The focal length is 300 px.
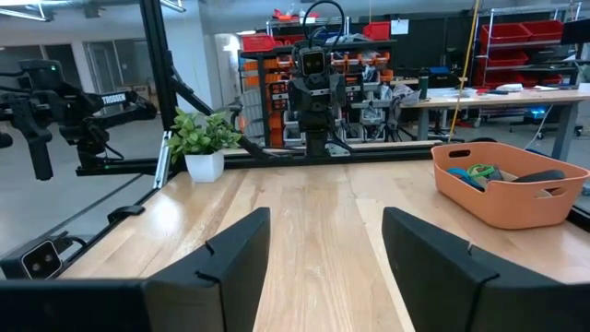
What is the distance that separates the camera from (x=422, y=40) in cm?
383.8

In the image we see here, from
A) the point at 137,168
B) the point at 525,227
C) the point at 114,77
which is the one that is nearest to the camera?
the point at 525,227

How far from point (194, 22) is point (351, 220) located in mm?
4392

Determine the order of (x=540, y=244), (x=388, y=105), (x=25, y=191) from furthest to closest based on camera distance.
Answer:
(x=25, y=191)
(x=388, y=105)
(x=540, y=244)

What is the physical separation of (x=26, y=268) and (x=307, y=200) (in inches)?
15.71

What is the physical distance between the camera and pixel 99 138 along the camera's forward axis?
0.749m

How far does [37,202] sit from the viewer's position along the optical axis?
2.534 m

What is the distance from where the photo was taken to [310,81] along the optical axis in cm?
58.2

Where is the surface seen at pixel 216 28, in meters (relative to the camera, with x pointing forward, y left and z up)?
(4.025, 1.080, 1.885)

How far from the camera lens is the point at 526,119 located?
153.40 inches

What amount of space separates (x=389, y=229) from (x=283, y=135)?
2.275 meters

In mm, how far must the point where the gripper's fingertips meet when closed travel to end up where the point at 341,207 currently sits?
421

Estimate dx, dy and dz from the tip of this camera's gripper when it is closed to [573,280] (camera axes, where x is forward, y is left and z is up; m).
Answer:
(0.217, -0.293, -0.105)

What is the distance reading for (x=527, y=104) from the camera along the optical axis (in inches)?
84.57

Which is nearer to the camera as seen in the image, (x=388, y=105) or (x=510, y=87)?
(x=388, y=105)

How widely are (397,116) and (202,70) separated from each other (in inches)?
119.75

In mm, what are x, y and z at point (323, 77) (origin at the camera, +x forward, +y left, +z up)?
(584, -52, 175)

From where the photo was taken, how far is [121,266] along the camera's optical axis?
39.7cm

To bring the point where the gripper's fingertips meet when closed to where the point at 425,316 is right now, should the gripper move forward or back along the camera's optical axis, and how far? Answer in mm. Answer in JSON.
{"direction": "back", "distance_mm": 30}

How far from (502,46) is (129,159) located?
487.5 cm

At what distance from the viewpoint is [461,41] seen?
12.759 feet

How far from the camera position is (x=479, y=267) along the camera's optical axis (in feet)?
0.207

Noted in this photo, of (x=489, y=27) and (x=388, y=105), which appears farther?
(x=489, y=27)

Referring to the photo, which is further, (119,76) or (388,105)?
(119,76)

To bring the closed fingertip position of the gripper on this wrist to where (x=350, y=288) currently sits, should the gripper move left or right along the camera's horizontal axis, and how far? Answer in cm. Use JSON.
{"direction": "right", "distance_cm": 5.1}

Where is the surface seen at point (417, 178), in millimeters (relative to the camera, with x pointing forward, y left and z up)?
(631, -255, -22)

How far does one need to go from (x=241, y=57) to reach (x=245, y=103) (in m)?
0.407
